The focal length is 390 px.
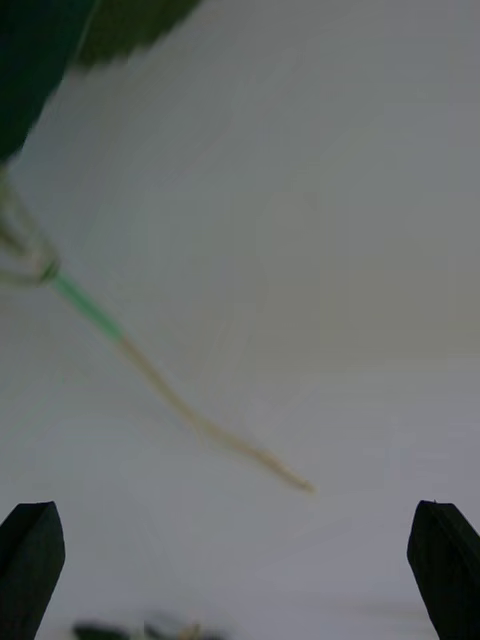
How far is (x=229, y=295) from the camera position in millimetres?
150

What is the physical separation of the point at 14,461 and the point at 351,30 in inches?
10.80

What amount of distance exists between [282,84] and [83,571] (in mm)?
386

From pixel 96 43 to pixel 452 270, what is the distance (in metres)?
0.130

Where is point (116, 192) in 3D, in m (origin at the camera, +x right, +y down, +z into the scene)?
(-0.041, -0.043, 0.133)

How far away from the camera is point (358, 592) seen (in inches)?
11.03

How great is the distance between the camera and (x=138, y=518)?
262 mm

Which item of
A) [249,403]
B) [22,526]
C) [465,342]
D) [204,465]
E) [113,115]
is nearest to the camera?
[22,526]

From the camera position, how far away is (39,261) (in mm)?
153

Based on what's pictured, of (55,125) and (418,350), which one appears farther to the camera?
(418,350)

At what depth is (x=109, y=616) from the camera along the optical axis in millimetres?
388

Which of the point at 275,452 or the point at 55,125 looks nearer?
the point at 55,125

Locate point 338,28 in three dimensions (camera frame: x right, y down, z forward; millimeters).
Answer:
(26, -75, 99)

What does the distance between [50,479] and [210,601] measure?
185 millimetres

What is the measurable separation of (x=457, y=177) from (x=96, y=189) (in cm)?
11.5

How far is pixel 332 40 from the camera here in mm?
101

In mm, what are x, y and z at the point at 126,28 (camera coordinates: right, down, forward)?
(-30, -80, 105)

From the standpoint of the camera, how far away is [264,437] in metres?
0.195

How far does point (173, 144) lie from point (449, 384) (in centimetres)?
14.0

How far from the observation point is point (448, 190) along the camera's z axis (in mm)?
118

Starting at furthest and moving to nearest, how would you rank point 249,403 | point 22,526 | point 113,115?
1. point 249,403
2. point 113,115
3. point 22,526

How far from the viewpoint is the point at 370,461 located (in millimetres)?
195

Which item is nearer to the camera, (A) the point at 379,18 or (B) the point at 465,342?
(A) the point at 379,18
